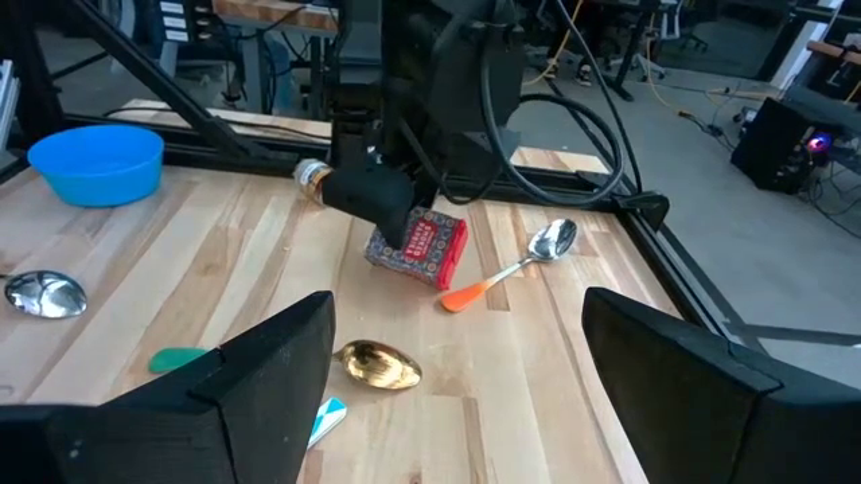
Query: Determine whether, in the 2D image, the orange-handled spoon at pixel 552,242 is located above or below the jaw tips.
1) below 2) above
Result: 2) above
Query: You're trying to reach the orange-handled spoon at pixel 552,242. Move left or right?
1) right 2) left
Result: 1) right
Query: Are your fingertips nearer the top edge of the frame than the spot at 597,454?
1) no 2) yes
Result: 2) yes
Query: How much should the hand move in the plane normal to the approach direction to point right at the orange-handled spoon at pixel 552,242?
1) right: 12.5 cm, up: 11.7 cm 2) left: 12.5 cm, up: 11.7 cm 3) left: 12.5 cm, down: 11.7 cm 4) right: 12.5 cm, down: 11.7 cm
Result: 4) right: 12.5 cm, down: 11.7 cm
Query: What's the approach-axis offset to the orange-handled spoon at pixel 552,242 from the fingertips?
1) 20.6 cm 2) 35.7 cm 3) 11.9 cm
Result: 2) 35.7 cm
